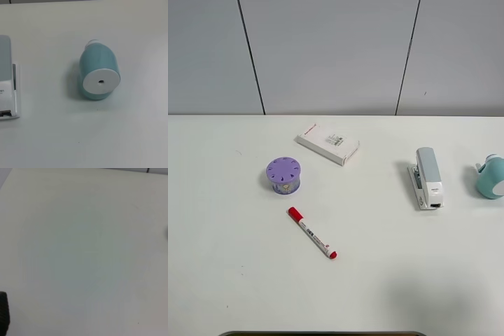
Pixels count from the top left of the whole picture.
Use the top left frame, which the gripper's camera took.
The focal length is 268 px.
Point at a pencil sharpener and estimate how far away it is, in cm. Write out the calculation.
Pixel: (99, 76)
Opposite edges: (99, 40), (99, 100)
Apparent size = 100 − 40 = 60 px
Physical size ≈ 10.0 cm
Distance = focal length × physical size / apparent size = 268 × 10.0 / 60 = 44.7 cm
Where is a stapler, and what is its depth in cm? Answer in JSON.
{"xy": [1, 76], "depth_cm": 42.0}
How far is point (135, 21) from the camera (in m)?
0.603
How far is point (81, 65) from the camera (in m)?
0.434
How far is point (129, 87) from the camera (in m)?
0.491
